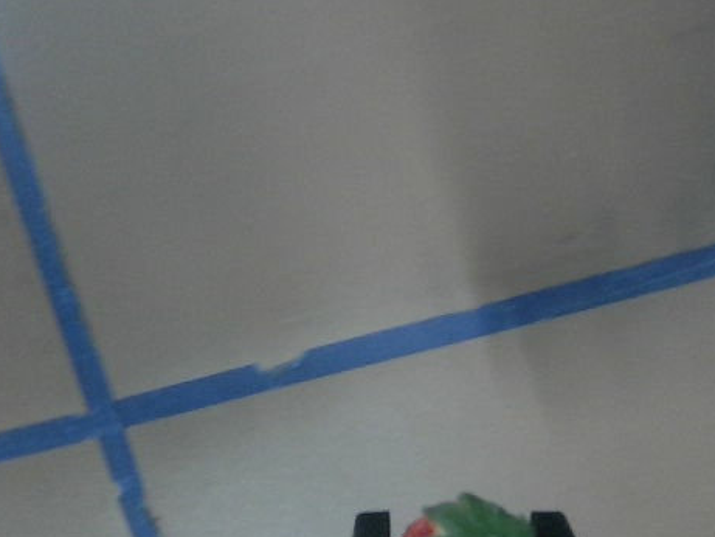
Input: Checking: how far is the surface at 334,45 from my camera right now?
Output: 0.221 m
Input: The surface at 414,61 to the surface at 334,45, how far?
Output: 0.025 m
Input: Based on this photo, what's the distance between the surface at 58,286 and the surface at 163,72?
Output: 0.076 m
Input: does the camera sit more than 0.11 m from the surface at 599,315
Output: yes
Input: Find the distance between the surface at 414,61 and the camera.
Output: 0.219 m
